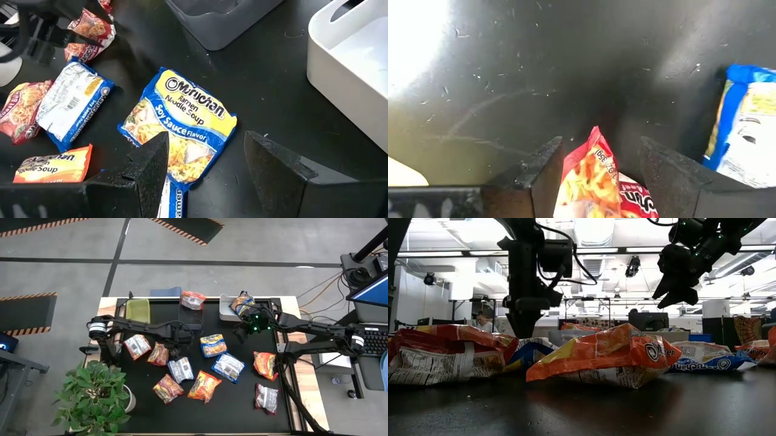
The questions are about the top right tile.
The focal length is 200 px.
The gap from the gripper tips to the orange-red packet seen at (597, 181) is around 1.9 cm.
